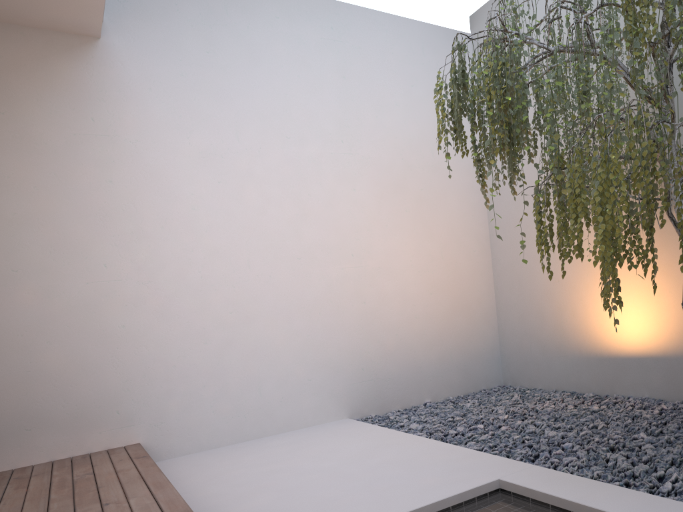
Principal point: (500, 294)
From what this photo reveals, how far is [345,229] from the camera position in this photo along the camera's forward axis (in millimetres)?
4261

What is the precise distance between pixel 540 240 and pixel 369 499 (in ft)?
4.23

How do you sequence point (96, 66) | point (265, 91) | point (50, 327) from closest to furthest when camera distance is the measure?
point (50, 327), point (96, 66), point (265, 91)

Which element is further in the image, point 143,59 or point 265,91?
point 265,91

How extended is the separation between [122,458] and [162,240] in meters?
1.33

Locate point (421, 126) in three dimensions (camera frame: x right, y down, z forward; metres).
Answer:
(-0.68, -1.42, 4.74)

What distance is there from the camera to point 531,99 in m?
4.53

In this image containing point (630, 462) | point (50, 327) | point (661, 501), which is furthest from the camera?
point (50, 327)

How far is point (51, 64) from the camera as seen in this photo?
324cm

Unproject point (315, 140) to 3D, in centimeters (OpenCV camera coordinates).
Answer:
(-139, -114, 416)

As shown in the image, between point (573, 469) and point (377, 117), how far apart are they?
128 inches

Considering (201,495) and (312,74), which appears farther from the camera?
(312,74)

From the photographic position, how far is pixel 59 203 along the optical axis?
3.22 m

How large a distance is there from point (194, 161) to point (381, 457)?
233cm

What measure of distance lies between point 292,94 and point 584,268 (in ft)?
8.25

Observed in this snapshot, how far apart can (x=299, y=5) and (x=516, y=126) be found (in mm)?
2487

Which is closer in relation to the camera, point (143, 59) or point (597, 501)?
point (597, 501)

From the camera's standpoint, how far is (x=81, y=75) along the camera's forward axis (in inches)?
131

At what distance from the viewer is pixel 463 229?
194 inches

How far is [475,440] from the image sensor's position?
322 cm

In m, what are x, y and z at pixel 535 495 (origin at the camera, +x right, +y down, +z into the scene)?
(0.16, 0.79, 2.20)

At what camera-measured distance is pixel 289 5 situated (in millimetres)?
4109

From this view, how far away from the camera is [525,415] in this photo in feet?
12.1
